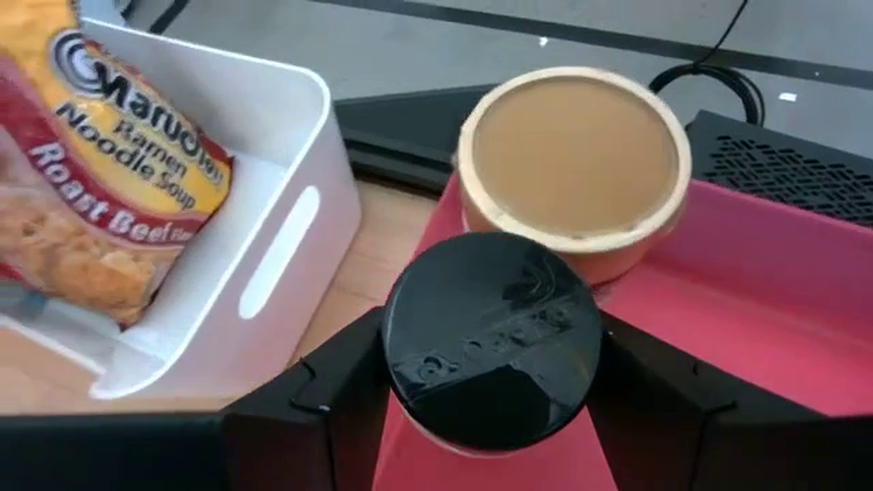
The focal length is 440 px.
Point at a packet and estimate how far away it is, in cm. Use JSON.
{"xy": [116, 172], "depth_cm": 18.2}
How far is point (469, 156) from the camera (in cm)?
11.4
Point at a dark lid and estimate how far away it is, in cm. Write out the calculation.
Position in the image: (493, 332)
Opposite edges: (386, 306), (593, 375)
Apparent size = sqrt((593 - 386)^2 + (375 - 306)^2) = 218 px
Actual size ≈ 4.2 cm
Depth = focal length * actual size / apparent size = 440 * 4.2 / 218 = 8.5 cm
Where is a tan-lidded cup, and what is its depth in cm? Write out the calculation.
Position in the image: (604, 251)
Opposite edges: (469, 117), (680, 214)
Apparent size = sqrt((680 - 469)^2 + (214 - 117)^2) = 232 px
Actual size ≈ 5.8 cm
Depth = focal length * actual size / apparent size = 440 * 5.8 / 232 = 11.0 cm
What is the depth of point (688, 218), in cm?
17.1
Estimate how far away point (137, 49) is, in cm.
21.3
